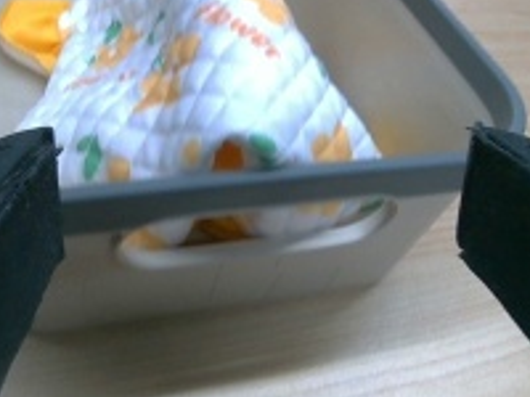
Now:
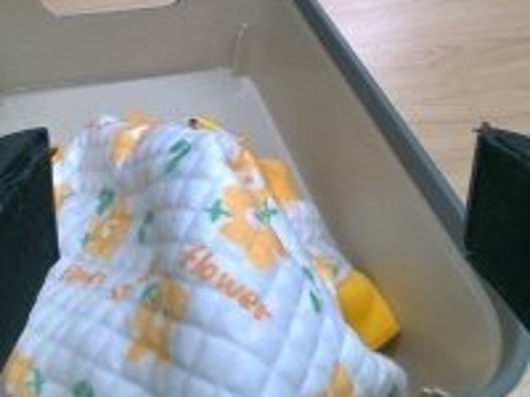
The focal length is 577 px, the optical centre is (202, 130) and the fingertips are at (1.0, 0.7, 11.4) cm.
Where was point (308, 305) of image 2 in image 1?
[315, 70]
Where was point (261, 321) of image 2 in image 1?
[271, 58]
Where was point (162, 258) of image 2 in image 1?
[174, 28]
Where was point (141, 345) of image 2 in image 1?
[149, 100]
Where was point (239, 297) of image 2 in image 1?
[251, 38]
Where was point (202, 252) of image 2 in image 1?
[217, 6]
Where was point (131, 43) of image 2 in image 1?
out of view
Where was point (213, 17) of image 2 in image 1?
out of view
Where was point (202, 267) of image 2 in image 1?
[216, 15]
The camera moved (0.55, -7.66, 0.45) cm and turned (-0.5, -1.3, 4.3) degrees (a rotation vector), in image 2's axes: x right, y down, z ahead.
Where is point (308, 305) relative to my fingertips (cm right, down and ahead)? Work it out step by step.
Match in image 1: (315, 70)
Lens distortion: small
Without the rotation = (315, 70) rotated by (0.5, 1.3, -4.3) degrees = (324, 56)
Disparity in y = 56 - 305 = -249 px
Pixels from centre = 56 - 130 = -74 px
Depth = (focal length · move down - pixels from centre · move ahead) / disparity = (577 · (-7.66) - (-74) · 0.45) / (-249) = (-4419.82 - (-33.3)) / (-249) = -4386.52 / (-249) = 17.6 cm
Right of the camera = (x - centre x) · depth / focal length = (308 - 202) · 17.6 / 577 = 3.2 cm
Down from the camera = (y - centre y) · depth / focal length = (305 - 130) · 17.6 / 577 = 5.3 cm
Offset = (right, down, depth) - fingertips = (3.2, 5.3, 17.6) - (1.0, 0.7, 11.4) = (2.2, 4.6, 6.2) cm
Is that point where the fingertips would close? no
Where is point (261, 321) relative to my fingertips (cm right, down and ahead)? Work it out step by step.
Match in image 1: (271, 58)
Lens distortion: small
Without the rotation = (271, 58) rotated by (0.5, 1.3, -4.3) degrees = (279, 47)
Disparity in y = 47 - 321 = -274 px
Pixels from centre = 47 - 130 = -83 px
Depth = (focal length · move down - pixels from centre · move ahead) / disparity = (577 · (-7.66) - (-83) · 0.45) / (-274) = (-4419.82 - (-37.35)) / (-274) = -4382.47 / (-274) = 16.0 cm
Right of the camera = (x - centre x) · depth / focal length = (261 - 202) · 16.0 / 577 = 1.6 cm
Down from the camera = (y - centre y) · depth / focal length = (321 - 130) · 16.0 / 577 = 5.3 cm
Offset = (right, down, depth) - fingertips = (1.6, 5.3, 16.0) - (1.0, 0.7, 11.4) = (0.6, 4.6, 4.6) cm
Is that point where the fingertips would close? no
